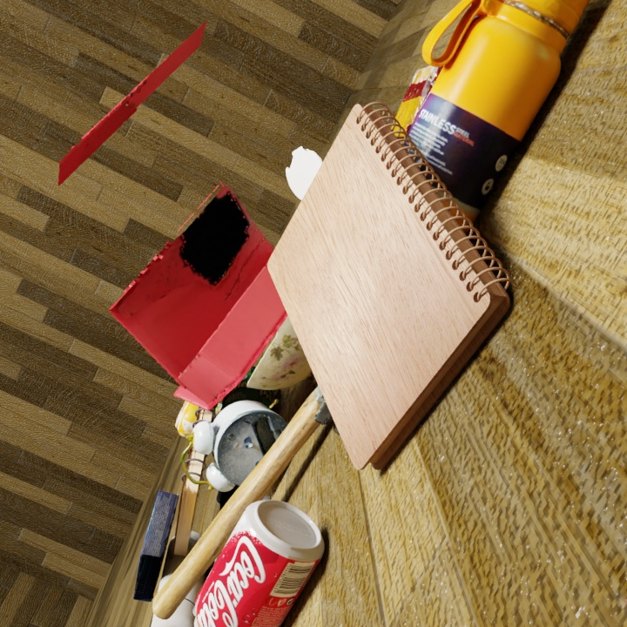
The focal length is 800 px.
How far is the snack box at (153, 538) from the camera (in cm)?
96.3
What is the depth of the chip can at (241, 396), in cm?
103.7
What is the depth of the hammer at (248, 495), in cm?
75.0
